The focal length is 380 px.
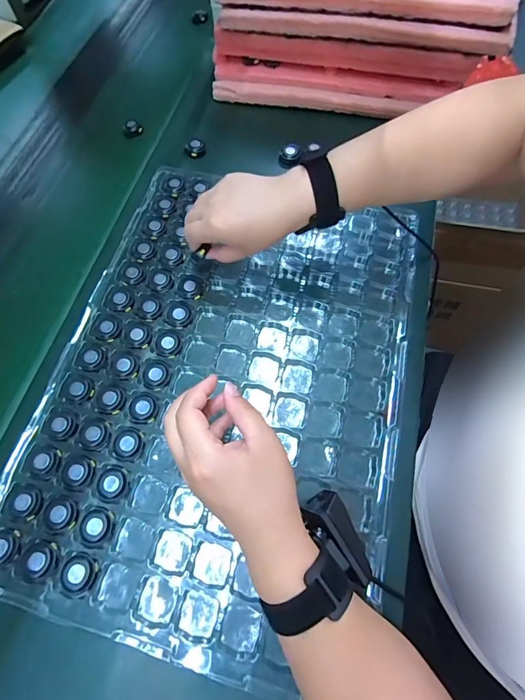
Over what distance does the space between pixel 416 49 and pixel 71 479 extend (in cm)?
66.1

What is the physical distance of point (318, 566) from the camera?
0.875ft

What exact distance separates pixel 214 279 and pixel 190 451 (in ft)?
0.804

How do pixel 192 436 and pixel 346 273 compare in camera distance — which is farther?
pixel 346 273

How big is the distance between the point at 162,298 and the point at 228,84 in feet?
1.274

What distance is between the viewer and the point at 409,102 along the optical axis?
553 mm

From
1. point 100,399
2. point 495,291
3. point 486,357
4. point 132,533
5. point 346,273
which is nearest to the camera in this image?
point 132,533

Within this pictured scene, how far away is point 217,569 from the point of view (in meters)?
0.340

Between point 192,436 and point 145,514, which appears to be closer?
point 192,436

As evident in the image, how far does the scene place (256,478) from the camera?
0.258 m

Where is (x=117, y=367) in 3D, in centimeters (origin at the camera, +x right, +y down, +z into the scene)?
(-15.6, 1.9, 39.6)

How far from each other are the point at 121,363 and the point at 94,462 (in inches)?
4.03

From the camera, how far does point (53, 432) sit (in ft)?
1.205

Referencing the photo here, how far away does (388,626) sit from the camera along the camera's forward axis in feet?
0.967

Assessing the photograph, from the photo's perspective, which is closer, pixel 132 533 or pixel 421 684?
pixel 421 684

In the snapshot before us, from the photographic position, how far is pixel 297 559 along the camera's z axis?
260 mm

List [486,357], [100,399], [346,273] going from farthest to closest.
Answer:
1. [486,357]
2. [346,273]
3. [100,399]

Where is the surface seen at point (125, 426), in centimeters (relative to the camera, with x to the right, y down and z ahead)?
(-13.9, 7.7, 37.4)

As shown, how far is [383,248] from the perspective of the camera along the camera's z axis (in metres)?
0.480

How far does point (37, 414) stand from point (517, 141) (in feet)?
1.652

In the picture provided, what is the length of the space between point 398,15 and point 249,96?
223 millimetres

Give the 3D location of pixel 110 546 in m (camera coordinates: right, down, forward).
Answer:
(-0.136, 0.175, 0.335)

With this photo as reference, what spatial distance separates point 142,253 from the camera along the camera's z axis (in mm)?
456
